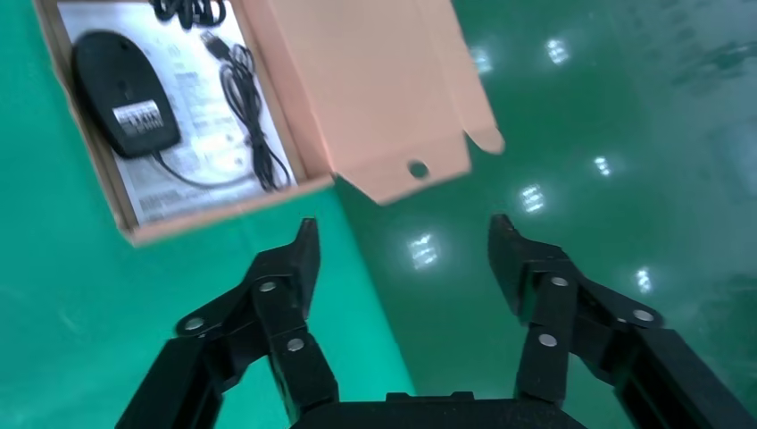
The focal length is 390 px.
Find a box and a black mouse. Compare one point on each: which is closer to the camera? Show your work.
Box: at (374, 94), depth: about 43.0 cm
Black mouse: at (119, 88), depth: about 32.9 cm
Comparison: 32.9 < 43.0
Closer: black mouse
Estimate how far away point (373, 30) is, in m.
0.44
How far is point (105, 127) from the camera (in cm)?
31.9
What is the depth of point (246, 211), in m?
0.38
